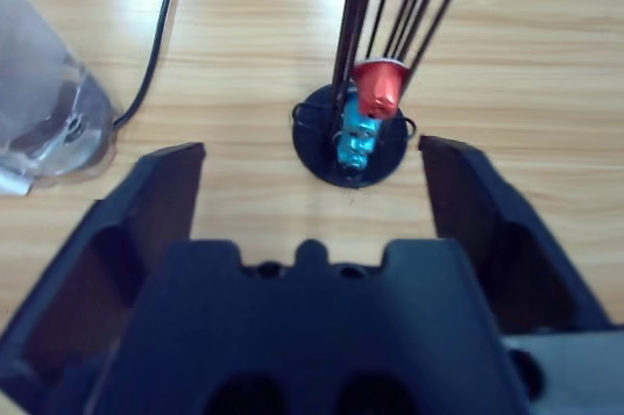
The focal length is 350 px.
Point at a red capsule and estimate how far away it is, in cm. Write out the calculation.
Position in the image: (380, 86)
Edges: (369, 116), (384, 58)
Size in pixels = sqrt((384 - 369)^2 + (116 - 58)^2) = 60 px
Physical size: about 3.4 cm
Depth = focal length * physical size / size in pixels = 350 * 3.4 / 60 = 19.8 cm
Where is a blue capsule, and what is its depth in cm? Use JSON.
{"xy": [353, 143], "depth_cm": 25.8}
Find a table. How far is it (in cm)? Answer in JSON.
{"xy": [539, 18], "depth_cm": 39.9}
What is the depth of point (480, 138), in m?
0.34
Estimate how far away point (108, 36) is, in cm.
36.0
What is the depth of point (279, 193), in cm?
31.0
